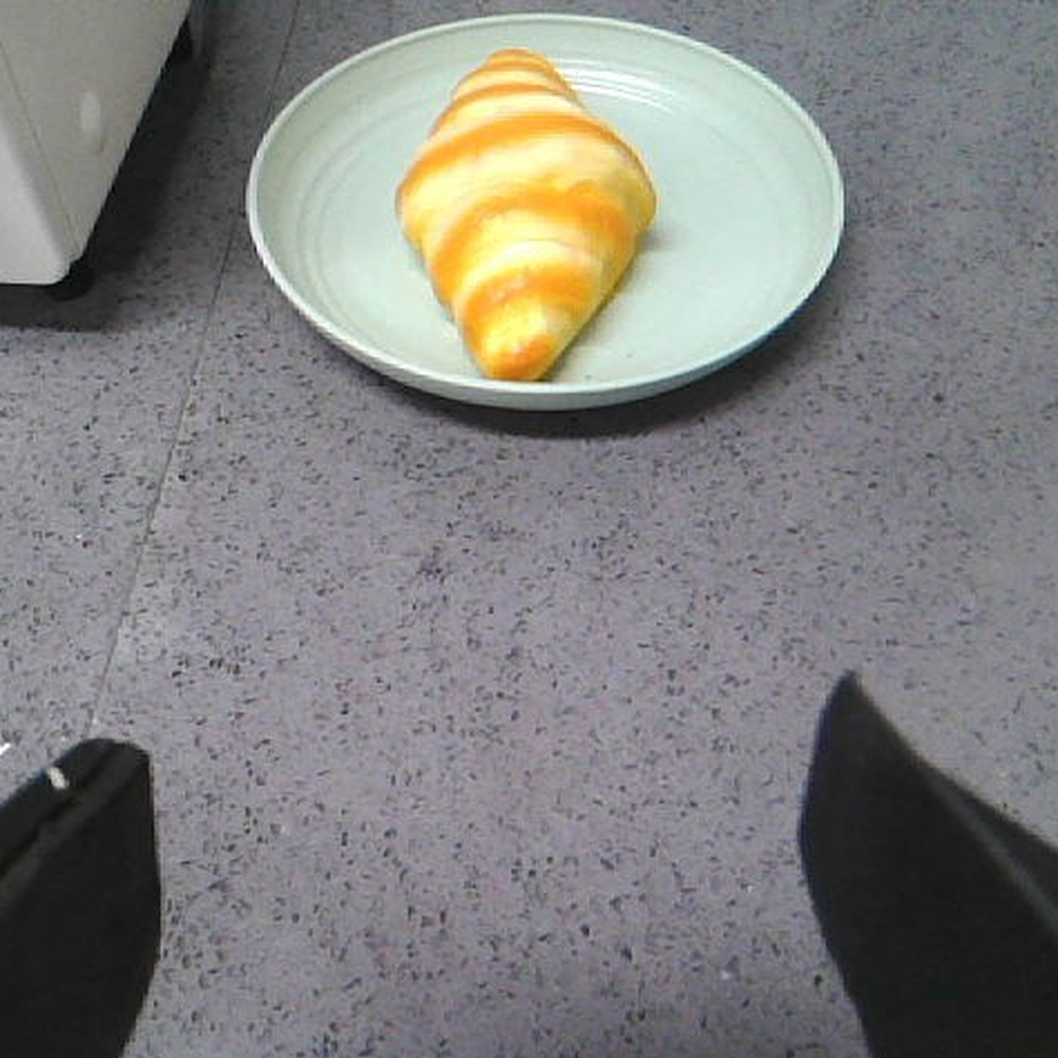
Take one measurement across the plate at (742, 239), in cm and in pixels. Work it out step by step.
Real size ~ 19.2 cm
Edge pixels: (248, 213), (842, 213)
Size in pixels = 842 - 248 = 594 px
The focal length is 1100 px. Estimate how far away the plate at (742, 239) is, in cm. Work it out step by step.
Distance = focal length * real size / size in pixels = 1100 * 19.2 / 594 = 35.6 cm
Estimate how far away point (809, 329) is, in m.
0.36
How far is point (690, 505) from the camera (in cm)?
32.2
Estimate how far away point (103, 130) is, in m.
0.36
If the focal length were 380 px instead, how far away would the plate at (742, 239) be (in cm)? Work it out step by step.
Distance = focal length * real size / size in pixels = 380 * 19.2 / 594 = 12.3 cm
